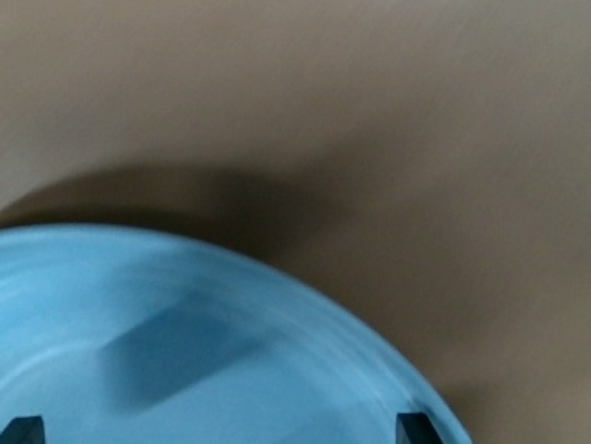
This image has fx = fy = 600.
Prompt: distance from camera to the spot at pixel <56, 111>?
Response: I'd estimate 14.9 centimetres.

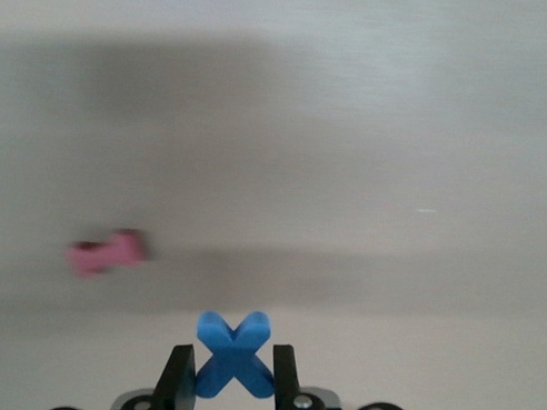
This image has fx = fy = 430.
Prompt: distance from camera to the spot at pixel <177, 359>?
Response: I'd estimate 14.5 centimetres.

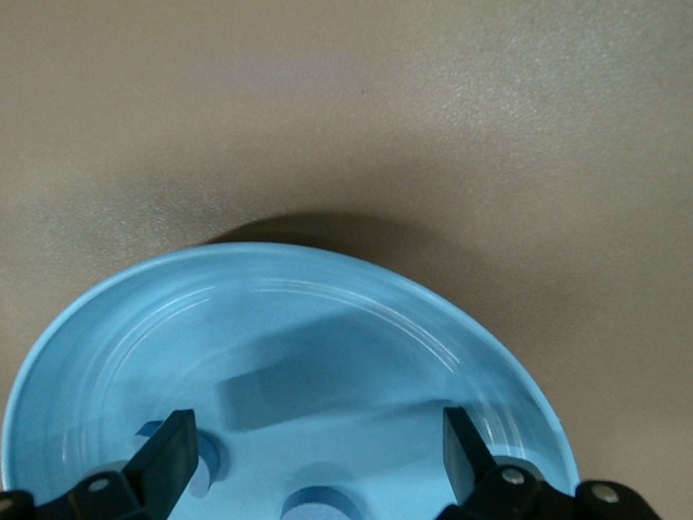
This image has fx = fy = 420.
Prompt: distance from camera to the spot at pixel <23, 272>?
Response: I'd estimate 15.9 centimetres.

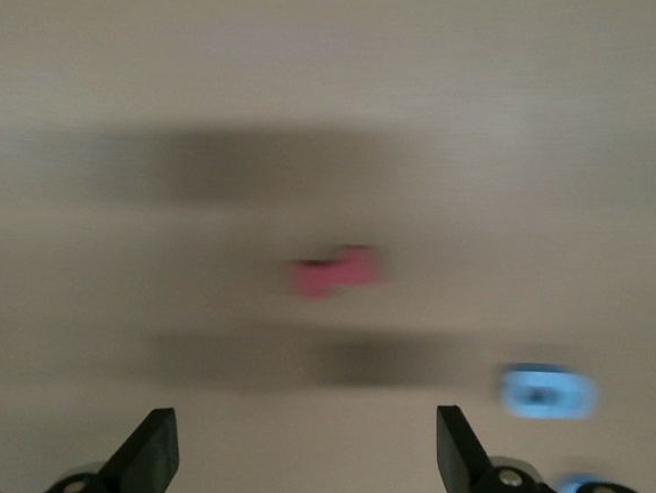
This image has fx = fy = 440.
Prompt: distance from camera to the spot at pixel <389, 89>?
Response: I'd estimate 17.5 centimetres.

